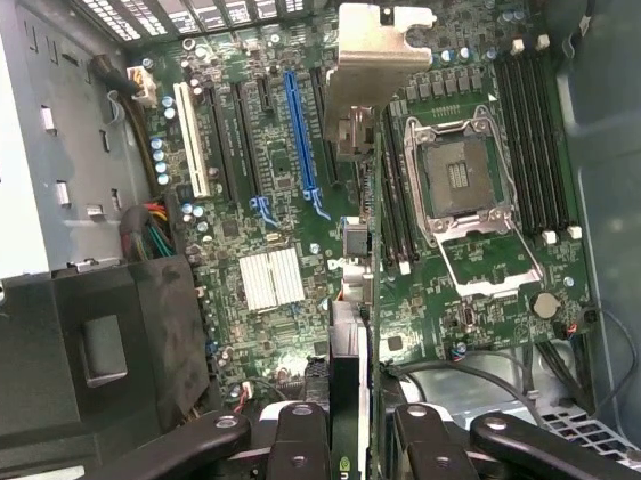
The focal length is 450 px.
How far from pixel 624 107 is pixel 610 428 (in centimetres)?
25.0

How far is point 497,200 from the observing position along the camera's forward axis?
13.76 inches

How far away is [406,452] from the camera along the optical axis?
0.087m

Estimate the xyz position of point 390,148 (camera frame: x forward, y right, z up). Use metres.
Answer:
(0.348, 0.055, 0.071)

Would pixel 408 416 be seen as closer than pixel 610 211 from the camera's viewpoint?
Yes

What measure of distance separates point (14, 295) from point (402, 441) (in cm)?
19.4

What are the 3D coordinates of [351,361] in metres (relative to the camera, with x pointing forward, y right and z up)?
(0.134, 0.009, -0.036)

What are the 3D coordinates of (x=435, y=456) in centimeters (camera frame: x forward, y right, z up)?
(8.4, 2.2, -4.1)

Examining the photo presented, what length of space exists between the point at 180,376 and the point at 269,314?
9.4 centimetres

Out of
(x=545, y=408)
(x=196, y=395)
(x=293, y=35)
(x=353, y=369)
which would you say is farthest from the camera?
(x=545, y=408)

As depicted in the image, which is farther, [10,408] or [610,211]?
[610,211]

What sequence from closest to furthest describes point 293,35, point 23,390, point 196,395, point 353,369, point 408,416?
point 408,416 < point 353,369 < point 23,390 < point 196,395 < point 293,35

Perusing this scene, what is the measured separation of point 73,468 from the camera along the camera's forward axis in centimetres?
22.0

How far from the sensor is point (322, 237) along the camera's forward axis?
0.352m

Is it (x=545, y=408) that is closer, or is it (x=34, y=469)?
(x=34, y=469)

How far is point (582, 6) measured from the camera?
304 mm

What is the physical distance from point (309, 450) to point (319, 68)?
12.13 inches

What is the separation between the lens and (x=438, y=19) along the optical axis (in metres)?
0.353

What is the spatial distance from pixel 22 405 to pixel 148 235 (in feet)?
0.408

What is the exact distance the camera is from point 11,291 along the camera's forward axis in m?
0.206

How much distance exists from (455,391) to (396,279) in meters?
0.108

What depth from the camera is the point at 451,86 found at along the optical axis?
1.130 ft

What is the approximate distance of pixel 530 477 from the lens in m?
0.090
